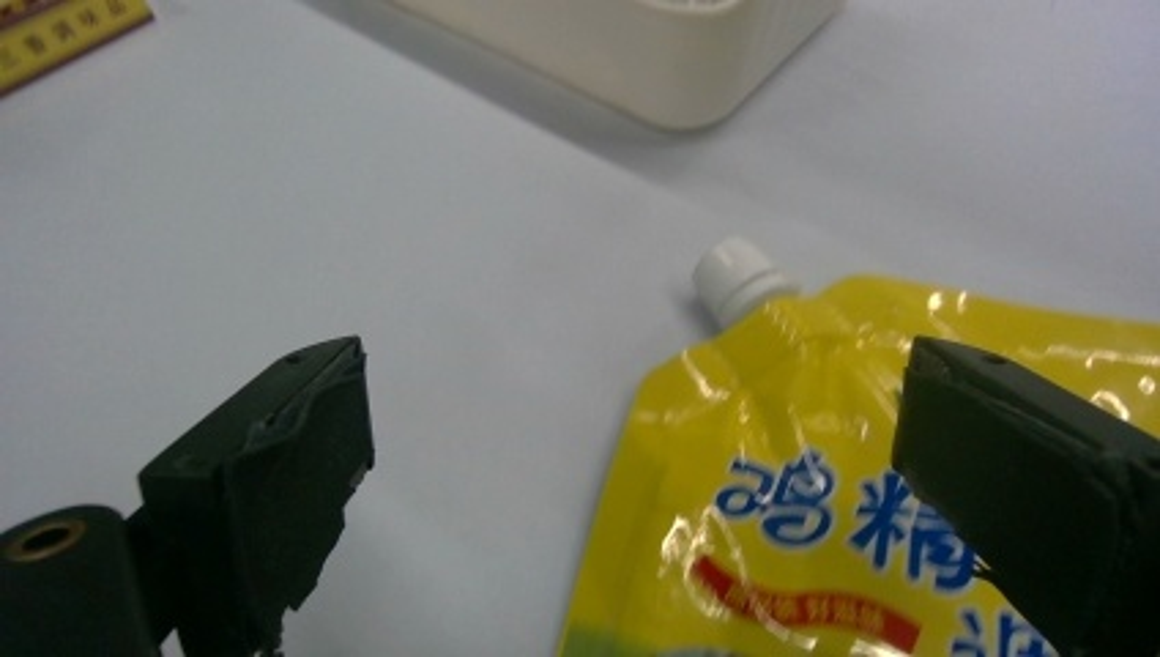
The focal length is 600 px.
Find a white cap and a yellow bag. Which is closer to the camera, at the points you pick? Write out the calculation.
White cap: pixel (740, 280), depth ~ 15.4 cm
Yellow bag: pixel (770, 551), depth ~ 11.6 cm
Depths: 11.6 < 15.4
Closer to the camera: yellow bag
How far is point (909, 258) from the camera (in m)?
0.177
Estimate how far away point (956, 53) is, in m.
0.229
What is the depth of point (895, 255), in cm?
17.8
